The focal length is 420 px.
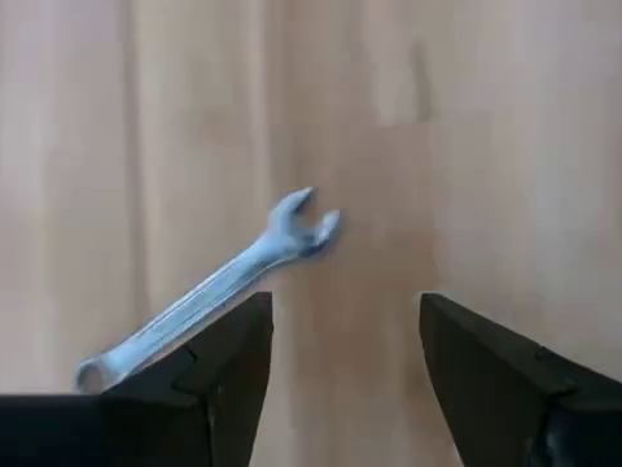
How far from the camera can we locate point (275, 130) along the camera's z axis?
0.476 ft

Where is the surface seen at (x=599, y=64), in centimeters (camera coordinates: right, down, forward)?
(8.8, -5.2, 12.8)

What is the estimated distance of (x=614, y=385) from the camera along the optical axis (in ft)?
0.20

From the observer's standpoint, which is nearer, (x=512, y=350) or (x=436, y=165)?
(x=512, y=350)

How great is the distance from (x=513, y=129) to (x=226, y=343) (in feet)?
0.36

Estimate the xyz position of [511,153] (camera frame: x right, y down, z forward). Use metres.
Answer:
(0.063, -0.025, 0.131)

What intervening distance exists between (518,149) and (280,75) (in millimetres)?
82

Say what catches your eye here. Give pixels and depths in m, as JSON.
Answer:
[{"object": "silver wrench", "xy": [211, 288], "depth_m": 0.145}]

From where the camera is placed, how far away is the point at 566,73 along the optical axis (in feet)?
0.42

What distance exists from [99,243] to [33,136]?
0.05 meters

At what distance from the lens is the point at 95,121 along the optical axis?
15.8cm

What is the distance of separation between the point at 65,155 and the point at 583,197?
7.14 inches

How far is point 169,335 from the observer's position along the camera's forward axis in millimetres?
147

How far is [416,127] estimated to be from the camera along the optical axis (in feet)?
0.45

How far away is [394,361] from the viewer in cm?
13.4

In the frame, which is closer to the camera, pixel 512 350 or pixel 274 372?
pixel 512 350

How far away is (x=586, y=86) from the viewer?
128mm
